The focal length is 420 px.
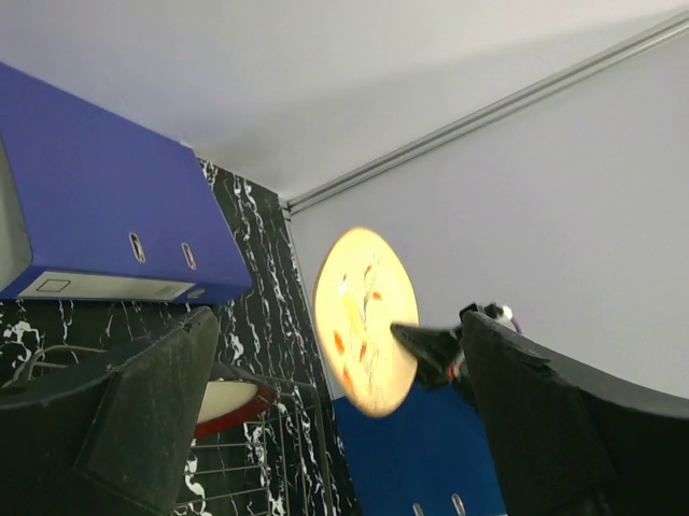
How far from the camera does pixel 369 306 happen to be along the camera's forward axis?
503 mm

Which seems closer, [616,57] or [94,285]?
[94,285]

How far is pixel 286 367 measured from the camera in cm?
78.3

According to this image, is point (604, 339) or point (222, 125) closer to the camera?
point (222, 125)

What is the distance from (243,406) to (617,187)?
771 mm

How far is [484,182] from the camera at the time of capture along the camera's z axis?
893mm

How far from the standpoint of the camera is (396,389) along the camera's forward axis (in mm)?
477

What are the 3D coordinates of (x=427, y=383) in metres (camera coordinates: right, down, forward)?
(0.105, 0.156, 0.537)

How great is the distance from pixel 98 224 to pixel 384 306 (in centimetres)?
34.1

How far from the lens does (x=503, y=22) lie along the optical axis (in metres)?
0.659

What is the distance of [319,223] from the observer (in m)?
1.049

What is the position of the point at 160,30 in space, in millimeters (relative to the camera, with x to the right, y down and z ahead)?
(-222, -277, 497)

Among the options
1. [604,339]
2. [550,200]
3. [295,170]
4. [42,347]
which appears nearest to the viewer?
[42,347]

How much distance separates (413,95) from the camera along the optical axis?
779 mm

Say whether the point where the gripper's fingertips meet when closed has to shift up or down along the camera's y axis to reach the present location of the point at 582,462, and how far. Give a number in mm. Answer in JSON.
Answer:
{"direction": "down", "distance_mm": 17}

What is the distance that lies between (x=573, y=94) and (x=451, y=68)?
29.5 centimetres

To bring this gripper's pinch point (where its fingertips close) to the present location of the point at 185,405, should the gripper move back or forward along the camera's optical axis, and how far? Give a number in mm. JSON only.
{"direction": "back", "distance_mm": 32}

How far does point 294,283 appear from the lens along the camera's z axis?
919mm

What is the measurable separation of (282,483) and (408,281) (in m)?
0.389

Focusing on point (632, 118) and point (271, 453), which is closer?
point (271, 453)

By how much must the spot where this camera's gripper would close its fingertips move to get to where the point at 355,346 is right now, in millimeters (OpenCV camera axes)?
(13, 74, 312)

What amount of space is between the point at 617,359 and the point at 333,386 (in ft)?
1.810

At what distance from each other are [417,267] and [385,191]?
19.4 cm

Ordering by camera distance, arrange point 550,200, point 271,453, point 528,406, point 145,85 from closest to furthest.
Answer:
1. point 528,406
2. point 145,85
3. point 271,453
4. point 550,200

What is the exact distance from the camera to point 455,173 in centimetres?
92.1

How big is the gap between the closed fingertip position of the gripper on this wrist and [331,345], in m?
0.277

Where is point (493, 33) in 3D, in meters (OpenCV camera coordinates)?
(0.241, -0.374, 0.680)
